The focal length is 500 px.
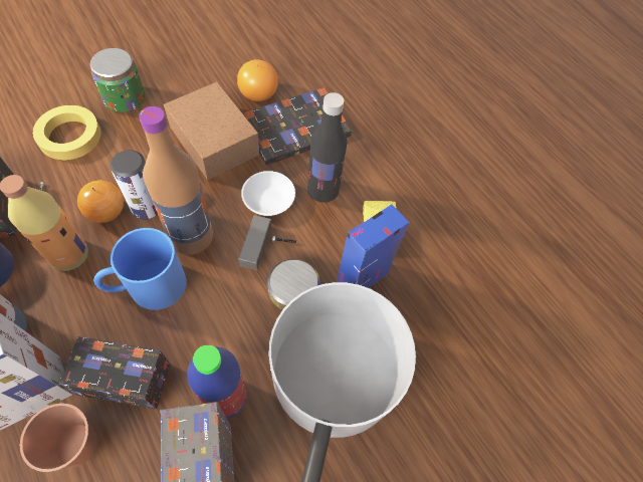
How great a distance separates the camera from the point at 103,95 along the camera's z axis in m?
0.97

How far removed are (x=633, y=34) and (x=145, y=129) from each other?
1.21 m

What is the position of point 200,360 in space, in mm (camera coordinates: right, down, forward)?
(-138, 137, 575)

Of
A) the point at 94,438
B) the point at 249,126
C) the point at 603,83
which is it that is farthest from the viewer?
the point at 603,83

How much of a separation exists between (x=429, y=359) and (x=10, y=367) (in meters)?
0.58

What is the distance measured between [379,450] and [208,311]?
1.112ft

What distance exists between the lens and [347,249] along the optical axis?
739mm

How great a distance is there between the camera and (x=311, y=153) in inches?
32.98

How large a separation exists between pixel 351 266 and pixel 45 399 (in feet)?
1.55

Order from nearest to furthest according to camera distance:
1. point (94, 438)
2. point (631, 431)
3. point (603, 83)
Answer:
point (94, 438) → point (631, 431) → point (603, 83)

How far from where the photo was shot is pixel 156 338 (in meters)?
0.79

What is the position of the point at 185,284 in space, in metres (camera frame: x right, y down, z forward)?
(-0.225, 0.072, 0.834)

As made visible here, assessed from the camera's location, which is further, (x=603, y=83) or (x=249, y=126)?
(x=603, y=83)

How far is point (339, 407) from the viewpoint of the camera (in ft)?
2.48

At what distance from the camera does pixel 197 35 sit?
3.709 feet

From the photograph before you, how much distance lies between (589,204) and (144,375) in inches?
33.44

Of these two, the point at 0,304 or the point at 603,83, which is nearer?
the point at 0,304

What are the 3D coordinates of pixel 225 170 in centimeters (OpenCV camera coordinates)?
(-18.1, -13.4, 95.2)

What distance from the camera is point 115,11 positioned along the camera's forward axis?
115.1 cm

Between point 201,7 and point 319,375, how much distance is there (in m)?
0.90

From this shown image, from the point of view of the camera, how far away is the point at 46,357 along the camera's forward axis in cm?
70.4

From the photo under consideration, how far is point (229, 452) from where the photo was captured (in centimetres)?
67.5

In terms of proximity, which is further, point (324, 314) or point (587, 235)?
point (587, 235)
